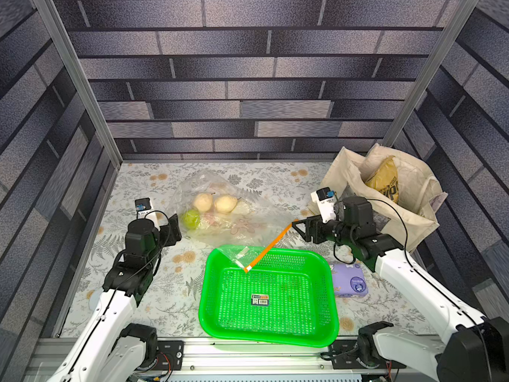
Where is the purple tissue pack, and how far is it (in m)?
(350, 279), 0.828 m
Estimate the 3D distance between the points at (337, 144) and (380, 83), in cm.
30.0
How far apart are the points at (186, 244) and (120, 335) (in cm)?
37.0
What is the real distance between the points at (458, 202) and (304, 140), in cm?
58.5
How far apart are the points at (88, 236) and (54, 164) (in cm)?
33.7
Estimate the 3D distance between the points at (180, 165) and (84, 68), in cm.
50.8
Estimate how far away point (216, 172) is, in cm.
119.9
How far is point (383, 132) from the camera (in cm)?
116.0
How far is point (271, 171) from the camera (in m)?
1.205
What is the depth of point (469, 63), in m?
0.783
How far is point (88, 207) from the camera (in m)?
1.052
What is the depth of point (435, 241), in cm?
91.3
